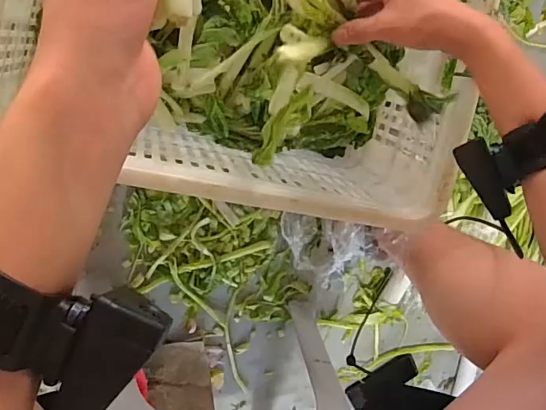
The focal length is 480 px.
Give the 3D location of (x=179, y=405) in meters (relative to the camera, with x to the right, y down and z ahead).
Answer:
(-0.175, 0.379, 0.843)

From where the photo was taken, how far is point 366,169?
2.228ft

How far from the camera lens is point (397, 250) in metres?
0.672

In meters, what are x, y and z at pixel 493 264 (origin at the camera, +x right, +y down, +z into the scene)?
(0.251, 0.069, 0.508)

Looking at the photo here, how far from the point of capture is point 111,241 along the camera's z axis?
2.422 ft

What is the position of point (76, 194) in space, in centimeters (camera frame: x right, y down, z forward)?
(-7.6, -0.4, 17.6)

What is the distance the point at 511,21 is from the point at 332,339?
2.379 feet

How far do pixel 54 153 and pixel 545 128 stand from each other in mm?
318

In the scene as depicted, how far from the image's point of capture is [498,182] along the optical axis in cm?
35.6

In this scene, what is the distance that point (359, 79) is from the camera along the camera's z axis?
630mm

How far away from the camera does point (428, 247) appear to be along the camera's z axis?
0.584m

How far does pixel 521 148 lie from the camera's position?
0.326 meters

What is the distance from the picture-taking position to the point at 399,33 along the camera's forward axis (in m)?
0.383

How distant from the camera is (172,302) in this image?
0.812 metres
